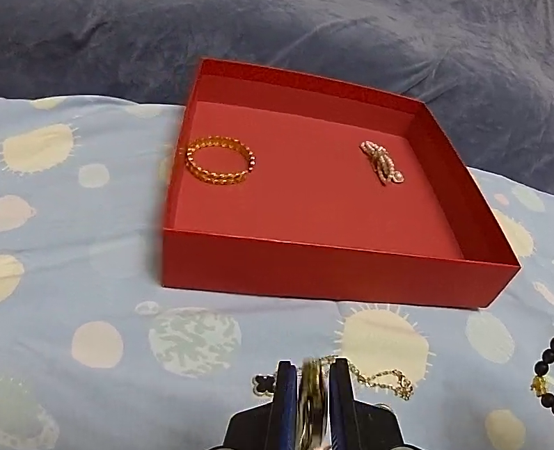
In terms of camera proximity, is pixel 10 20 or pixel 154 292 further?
pixel 10 20

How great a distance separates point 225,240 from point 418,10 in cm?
101.7

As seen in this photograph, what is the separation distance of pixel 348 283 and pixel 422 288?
0.05 meters

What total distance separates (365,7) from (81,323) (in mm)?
904

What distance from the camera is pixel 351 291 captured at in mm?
272

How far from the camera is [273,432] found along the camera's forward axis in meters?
0.08

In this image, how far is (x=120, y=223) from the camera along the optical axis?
283mm

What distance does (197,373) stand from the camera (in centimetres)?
22.0

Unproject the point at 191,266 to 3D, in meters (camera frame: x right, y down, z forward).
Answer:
(-0.049, 0.023, 0.244)

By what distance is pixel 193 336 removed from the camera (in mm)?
231

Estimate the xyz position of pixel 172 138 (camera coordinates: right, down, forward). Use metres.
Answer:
(-0.092, -0.077, 0.366)

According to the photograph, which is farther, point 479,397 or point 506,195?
point 506,195

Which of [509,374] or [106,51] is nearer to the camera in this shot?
[509,374]

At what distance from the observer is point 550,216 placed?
1.471 feet

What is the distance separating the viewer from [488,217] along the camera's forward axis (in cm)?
31.2

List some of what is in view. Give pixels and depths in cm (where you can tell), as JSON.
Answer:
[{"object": "flat red box", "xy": [335, 268], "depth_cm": 25.3}, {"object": "cloth", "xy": [1, 358], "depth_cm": 19.1}, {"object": "shiny gold chain", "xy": [314, 414]}, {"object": "round gold bangle", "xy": [220, 160]}, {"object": "thin chain", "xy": [387, 381]}]

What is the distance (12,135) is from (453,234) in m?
0.40

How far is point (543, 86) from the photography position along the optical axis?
2.981 feet
